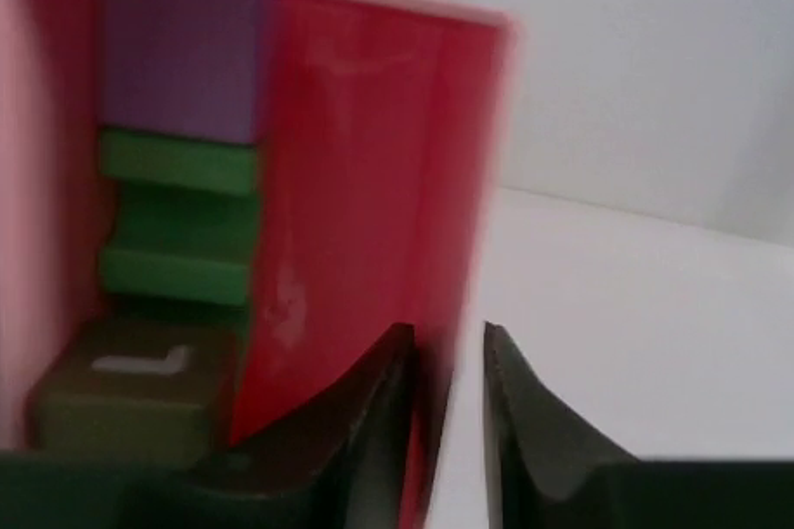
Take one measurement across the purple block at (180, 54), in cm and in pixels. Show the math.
Actual size ≈ 2.6 cm
Endpoints: (105, 52), (259, 58)
Apparent size = √((259 − 105)² + (58 − 52)²) = 154 px
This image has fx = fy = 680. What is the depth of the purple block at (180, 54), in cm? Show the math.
Depth = focal length × actual size ÷ apparent size = 680 × 2.6 ÷ 154 = 11.5 cm
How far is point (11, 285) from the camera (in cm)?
10.3
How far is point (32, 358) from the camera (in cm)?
11.0
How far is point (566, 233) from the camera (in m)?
0.709
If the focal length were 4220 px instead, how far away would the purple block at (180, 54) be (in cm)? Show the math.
Depth = focal length × actual size ÷ apparent size = 4220 × 2.6 ÷ 154 = 71.2 cm
